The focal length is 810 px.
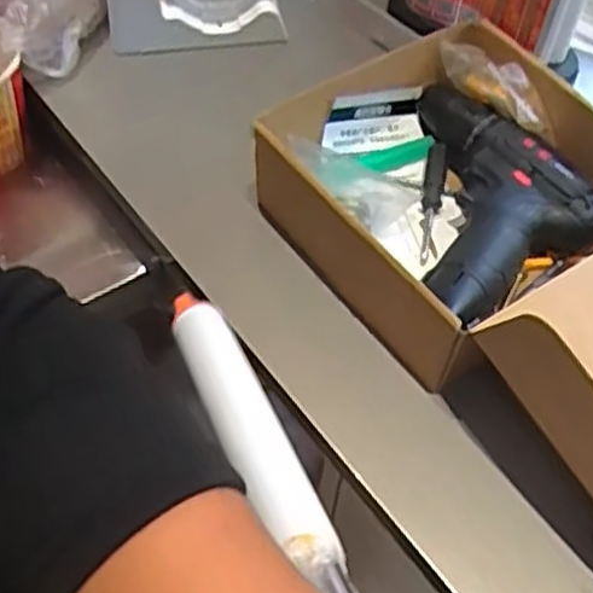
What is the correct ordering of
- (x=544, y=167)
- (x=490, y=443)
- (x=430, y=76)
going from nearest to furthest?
(x=490, y=443), (x=544, y=167), (x=430, y=76)

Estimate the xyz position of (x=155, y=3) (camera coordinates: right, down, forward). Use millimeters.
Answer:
(-117, -239, 713)

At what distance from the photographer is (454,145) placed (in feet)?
2.110

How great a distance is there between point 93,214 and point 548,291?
1.381ft

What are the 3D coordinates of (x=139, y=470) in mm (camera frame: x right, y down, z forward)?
(-45, 50, 227)

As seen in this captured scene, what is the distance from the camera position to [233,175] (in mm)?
806

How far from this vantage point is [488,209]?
587 millimetres

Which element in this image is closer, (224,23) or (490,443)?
(490,443)

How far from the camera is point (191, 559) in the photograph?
0.202 m

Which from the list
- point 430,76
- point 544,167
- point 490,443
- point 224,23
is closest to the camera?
point 490,443

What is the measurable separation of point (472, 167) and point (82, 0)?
14.10 inches

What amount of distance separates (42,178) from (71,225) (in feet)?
0.159

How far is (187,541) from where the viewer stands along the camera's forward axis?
0.678 ft

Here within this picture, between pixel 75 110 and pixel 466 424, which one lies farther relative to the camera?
pixel 75 110

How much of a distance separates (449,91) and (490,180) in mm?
112

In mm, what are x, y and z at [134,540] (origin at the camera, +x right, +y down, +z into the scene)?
(-43, 65, 211)

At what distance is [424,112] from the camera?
67.4cm

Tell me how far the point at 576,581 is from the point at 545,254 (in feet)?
0.790

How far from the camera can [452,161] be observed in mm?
647

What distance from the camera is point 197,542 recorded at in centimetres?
20.6

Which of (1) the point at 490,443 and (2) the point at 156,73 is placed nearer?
(1) the point at 490,443

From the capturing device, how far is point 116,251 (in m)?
0.745

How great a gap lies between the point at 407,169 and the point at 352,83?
0.260 feet
